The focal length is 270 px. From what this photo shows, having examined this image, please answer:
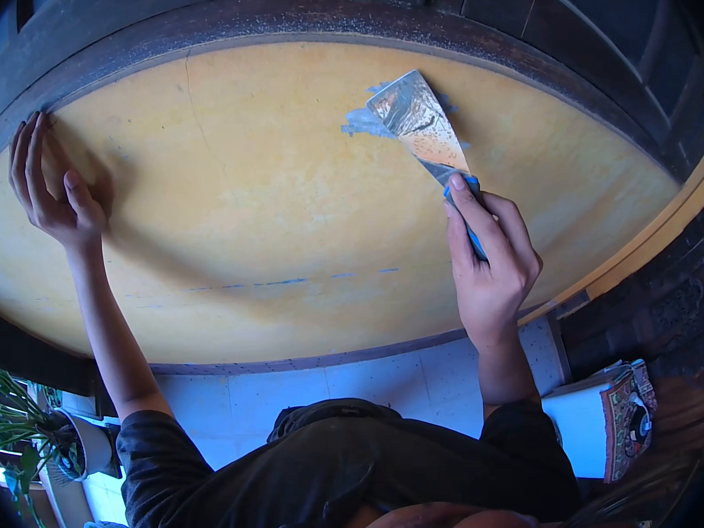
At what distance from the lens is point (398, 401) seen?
1455mm

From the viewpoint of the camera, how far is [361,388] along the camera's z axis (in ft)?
4.86

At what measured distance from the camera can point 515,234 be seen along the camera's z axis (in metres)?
0.18

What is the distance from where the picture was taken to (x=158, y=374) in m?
1.34

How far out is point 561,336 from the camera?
1.62m

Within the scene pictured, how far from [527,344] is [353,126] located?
6.651ft

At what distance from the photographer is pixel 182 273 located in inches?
13.90

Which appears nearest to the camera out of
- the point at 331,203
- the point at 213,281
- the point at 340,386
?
the point at 331,203

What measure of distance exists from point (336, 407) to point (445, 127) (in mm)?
471

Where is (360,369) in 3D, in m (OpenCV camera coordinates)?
(0.051, 0.616, 1.510)

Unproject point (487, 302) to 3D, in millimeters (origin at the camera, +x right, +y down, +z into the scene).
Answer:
(111, 32, 203)

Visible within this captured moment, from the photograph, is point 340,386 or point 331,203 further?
point 340,386

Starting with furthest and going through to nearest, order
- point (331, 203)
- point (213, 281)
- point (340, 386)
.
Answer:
point (340, 386)
point (213, 281)
point (331, 203)

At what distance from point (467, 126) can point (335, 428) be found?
432 mm

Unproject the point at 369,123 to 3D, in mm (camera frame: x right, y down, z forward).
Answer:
(15, -114, 201)

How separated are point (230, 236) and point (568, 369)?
231.2cm

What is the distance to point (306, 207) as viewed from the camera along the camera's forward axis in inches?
11.18

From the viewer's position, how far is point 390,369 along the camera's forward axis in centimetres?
153.6

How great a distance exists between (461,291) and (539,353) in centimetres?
196.3

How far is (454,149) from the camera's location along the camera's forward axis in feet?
0.61

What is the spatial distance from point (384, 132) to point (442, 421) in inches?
68.84

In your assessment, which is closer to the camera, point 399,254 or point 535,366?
point 399,254

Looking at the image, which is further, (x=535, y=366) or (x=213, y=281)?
(x=535, y=366)
